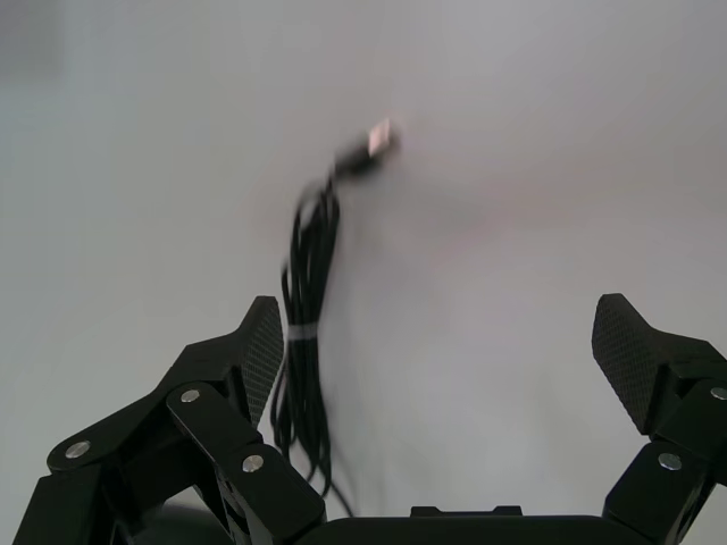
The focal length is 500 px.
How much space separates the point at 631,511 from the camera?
2.77 inches

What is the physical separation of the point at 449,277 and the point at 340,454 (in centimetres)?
10.3

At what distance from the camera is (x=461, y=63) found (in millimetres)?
232

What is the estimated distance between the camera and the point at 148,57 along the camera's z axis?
263 mm

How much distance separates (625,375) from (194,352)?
114 millimetres

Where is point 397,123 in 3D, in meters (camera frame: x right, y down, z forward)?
(0.016, -0.072, 0.238)

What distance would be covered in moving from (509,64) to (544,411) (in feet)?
0.540

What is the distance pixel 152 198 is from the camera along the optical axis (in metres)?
0.263

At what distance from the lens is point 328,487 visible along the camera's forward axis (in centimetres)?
24.4

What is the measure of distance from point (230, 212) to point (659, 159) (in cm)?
20.7

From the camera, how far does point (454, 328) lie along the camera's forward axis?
9.20 inches

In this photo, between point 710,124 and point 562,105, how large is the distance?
6.6 cm

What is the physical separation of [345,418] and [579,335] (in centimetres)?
11.9

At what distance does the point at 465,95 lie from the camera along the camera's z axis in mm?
232

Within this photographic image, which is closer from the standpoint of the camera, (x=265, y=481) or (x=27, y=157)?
(x=265, y=481)

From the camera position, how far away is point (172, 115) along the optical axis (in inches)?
10.26

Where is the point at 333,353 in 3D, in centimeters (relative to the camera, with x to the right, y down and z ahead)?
(-1.4, 4.0, 24.5)

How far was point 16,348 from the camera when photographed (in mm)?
279

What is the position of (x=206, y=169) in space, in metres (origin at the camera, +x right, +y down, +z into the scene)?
(-0.079, -0.052, 0.257)

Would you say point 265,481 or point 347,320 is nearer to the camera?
point 265,481

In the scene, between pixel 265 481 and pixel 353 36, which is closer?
pixel 265 481
